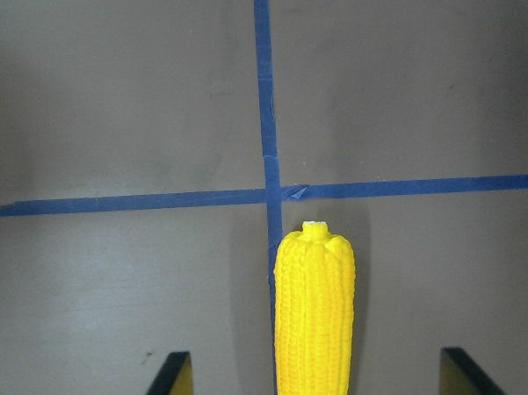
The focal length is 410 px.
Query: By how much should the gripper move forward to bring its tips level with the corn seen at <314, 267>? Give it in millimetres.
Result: about 78 millimetres
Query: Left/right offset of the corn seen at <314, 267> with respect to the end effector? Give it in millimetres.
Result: right: 6 millimetres
